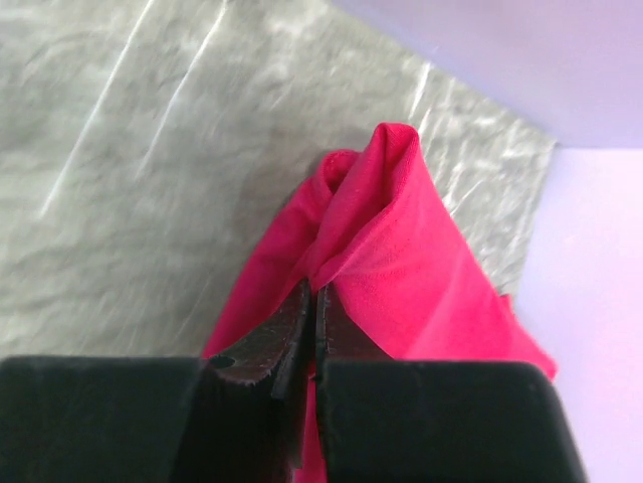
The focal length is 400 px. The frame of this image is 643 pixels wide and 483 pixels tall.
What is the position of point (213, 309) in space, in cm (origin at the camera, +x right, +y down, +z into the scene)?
(-4.1, 2.5, 14.1)

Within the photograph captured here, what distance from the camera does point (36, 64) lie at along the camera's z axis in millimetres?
95

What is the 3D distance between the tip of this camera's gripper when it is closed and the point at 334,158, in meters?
0.05

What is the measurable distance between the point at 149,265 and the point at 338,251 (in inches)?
2.53

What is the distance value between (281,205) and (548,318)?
0.893ft

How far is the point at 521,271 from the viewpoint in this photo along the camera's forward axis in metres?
0.31

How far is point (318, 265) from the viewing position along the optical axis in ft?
0.47

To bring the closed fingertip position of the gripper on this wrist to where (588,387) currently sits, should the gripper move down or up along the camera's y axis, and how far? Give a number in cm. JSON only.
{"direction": "down", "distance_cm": 9.4}

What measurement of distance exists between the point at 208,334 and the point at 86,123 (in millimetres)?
78

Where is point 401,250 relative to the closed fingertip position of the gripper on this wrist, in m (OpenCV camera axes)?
(0.036, -0.014, 0.021)

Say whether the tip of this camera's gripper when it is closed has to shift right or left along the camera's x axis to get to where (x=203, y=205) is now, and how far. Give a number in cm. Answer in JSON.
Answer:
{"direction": "left", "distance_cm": 3.6}

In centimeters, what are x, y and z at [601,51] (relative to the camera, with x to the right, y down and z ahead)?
(11.0, -7.5, 15.7)

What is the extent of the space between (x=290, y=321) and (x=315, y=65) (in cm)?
9.7

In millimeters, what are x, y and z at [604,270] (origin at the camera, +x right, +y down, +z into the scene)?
(208, 23, 295)

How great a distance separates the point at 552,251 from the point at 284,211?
266mm

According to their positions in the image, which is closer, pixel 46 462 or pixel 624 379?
pixel 46 462

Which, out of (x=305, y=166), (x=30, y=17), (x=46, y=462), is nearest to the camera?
(x=46, y=462)

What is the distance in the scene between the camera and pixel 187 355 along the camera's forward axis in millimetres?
138

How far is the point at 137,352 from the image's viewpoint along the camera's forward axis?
126 millimetres

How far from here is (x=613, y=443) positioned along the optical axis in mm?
284

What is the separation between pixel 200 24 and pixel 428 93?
0.11 metres

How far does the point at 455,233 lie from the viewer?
0.673 feet

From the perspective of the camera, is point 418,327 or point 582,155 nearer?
point 418,327

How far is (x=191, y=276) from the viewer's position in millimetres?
133

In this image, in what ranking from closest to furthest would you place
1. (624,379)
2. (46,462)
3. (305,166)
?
(46,462)
(305,166)
(624,379)

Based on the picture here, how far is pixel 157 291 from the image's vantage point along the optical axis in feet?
0.41

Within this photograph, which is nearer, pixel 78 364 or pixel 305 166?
pixel 78 364
